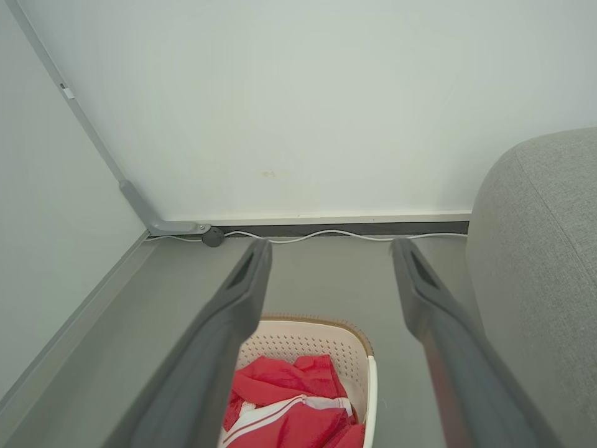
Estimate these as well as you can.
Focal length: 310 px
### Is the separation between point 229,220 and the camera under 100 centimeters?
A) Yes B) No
A

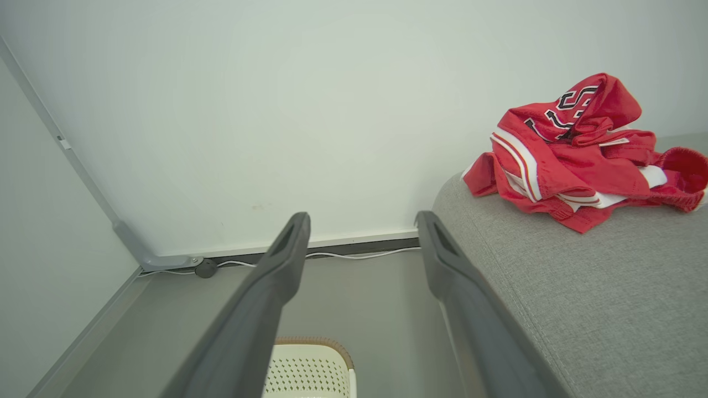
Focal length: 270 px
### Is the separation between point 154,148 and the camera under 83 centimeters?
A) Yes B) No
A

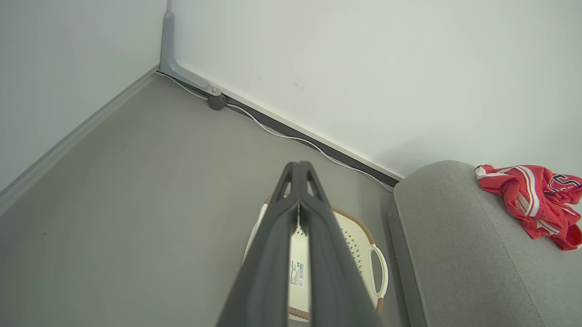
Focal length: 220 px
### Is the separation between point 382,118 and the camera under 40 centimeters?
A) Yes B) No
B

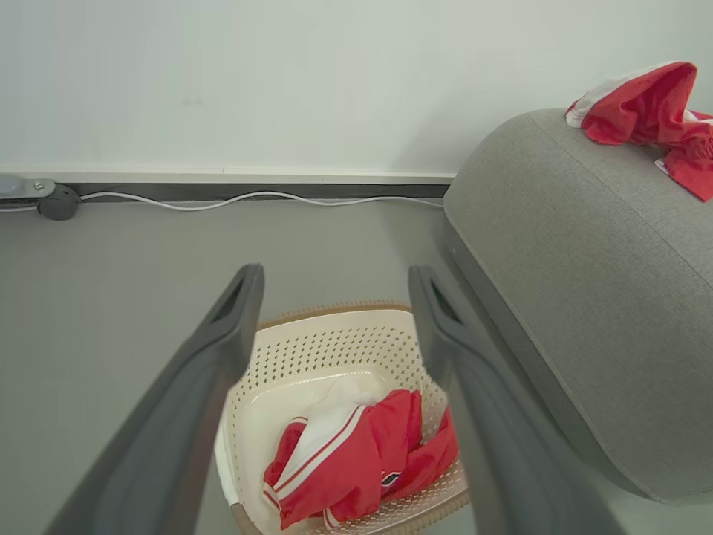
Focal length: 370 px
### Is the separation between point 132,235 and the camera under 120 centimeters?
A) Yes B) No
A

